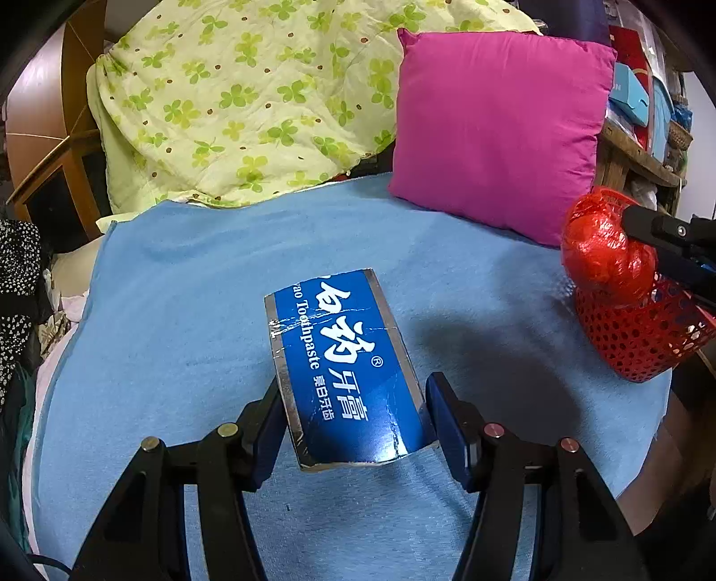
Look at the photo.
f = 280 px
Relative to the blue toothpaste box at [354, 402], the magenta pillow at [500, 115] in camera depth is farther.
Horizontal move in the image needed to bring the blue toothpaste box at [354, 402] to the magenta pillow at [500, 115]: right.
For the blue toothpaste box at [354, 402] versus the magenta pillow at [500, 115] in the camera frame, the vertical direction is down.
